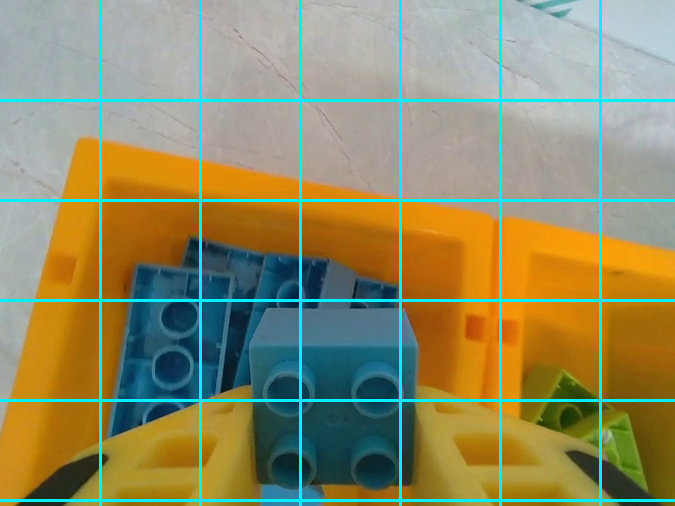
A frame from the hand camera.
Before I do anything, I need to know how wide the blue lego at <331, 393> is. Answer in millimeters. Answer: about 30 millimetres
